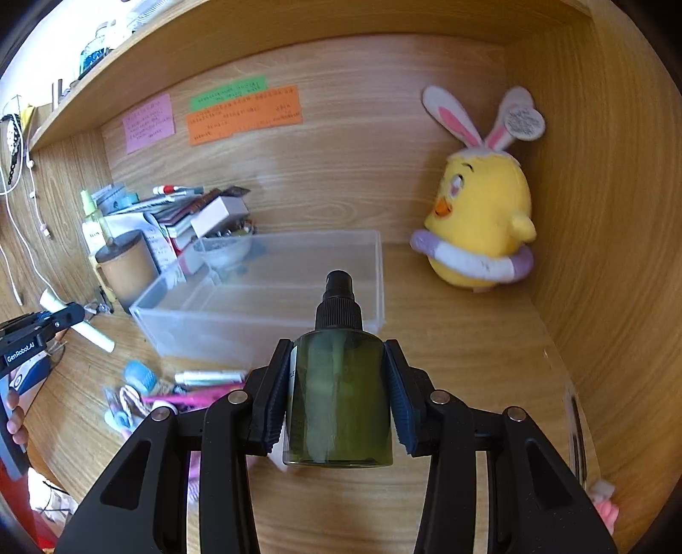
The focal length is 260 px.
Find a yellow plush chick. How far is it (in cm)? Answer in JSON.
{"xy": [479, 226], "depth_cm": 24.2}
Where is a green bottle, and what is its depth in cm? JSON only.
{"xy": [339, 410], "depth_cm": 7.7}
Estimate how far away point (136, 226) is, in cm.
32.5
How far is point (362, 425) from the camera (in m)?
0.07
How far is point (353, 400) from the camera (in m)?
0.08
